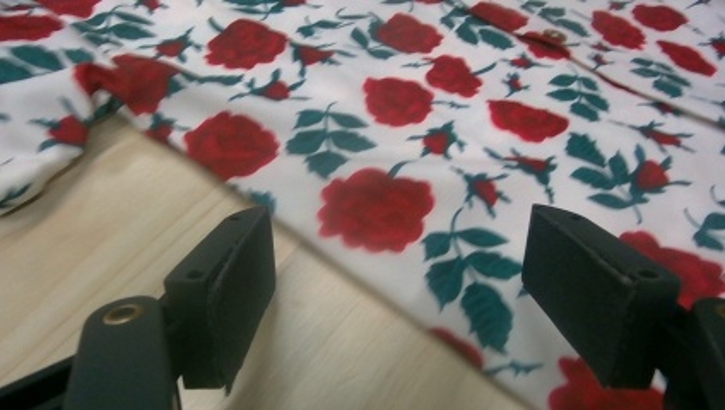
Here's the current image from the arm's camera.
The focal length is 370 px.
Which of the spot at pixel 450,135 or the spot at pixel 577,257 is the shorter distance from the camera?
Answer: The spot at pixel 577,257.
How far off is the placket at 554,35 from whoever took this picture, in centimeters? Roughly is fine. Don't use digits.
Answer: Twenty centimetres.
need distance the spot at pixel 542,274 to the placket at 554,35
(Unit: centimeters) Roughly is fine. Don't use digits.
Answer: Sixteen centimetres.
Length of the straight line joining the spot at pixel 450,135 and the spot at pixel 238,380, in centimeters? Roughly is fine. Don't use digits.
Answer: Eleven centimetres.
